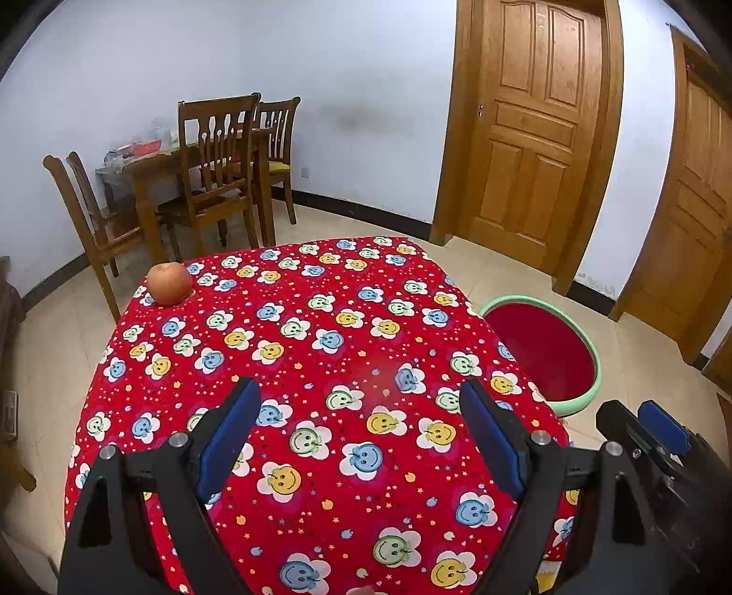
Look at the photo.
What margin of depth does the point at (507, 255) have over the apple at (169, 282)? ~1.44 m
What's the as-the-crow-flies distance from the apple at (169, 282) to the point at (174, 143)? ~1.72 m
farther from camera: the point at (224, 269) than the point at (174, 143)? no
